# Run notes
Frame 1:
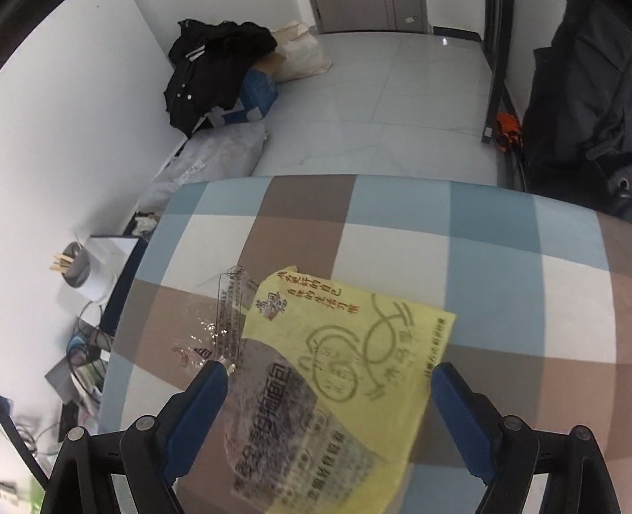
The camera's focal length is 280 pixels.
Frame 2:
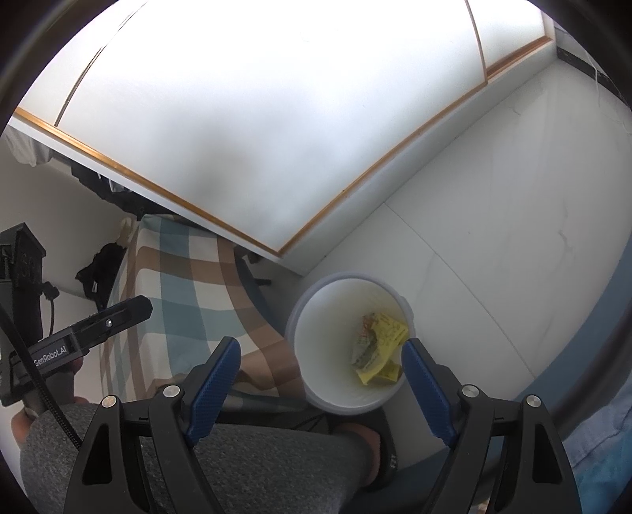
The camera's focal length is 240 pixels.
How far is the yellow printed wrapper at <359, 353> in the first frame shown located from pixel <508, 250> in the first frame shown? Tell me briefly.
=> Approximately 4.3 in.
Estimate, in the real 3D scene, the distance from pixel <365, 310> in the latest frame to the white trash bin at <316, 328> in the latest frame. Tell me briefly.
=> ~5.3 in
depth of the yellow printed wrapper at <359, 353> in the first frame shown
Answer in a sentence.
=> That's 4.8 in.
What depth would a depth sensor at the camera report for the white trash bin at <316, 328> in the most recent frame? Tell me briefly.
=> 16.4 in or so.
